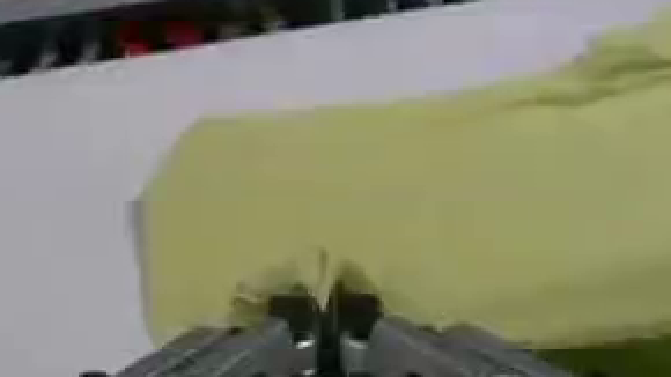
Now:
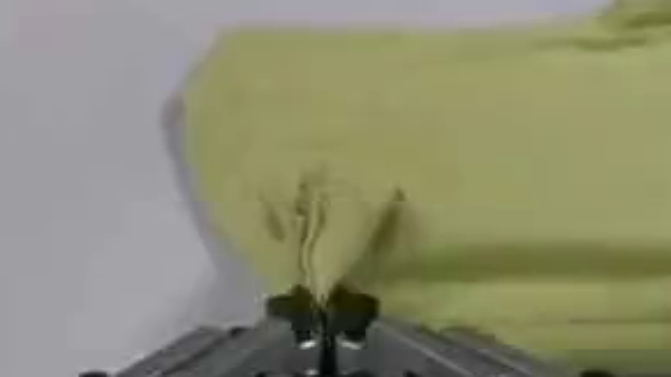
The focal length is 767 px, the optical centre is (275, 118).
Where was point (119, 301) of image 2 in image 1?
out of view
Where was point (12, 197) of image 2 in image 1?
out of view
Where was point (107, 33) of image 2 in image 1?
out of view
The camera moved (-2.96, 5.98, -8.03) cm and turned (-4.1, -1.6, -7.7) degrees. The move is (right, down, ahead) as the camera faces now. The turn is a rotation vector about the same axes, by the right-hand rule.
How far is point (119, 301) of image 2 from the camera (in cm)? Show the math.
Match in image 1: out of view, so can't triangulate
Estimated depth ≈ 26.0 cm
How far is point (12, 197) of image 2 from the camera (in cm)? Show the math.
Match in image 1: out of view, so can't triangulate
Estimated depth ≈ 31.3 cm
